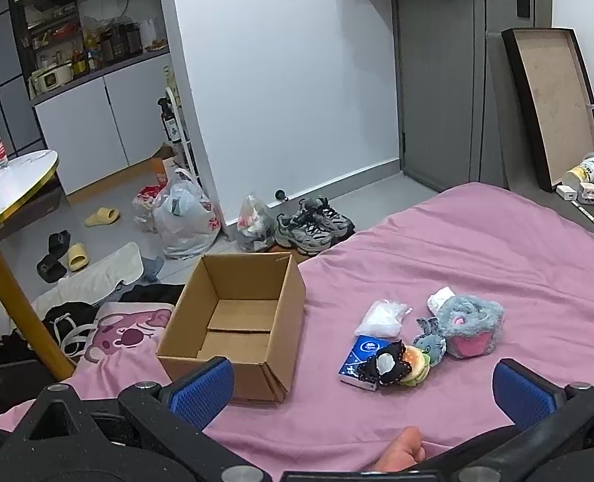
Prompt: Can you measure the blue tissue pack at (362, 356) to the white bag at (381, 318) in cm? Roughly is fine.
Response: 7

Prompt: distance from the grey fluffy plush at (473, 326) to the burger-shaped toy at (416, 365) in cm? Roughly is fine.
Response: 8

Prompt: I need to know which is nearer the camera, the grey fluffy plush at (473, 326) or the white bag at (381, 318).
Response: grey fluffy plush

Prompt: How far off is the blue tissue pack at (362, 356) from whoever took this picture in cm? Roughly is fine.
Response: 50

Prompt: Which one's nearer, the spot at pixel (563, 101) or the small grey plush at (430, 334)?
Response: small grey plush at (430, 334)

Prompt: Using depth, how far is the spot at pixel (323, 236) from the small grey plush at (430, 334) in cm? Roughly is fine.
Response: 99

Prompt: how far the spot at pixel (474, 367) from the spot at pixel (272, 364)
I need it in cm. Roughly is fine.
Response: 26

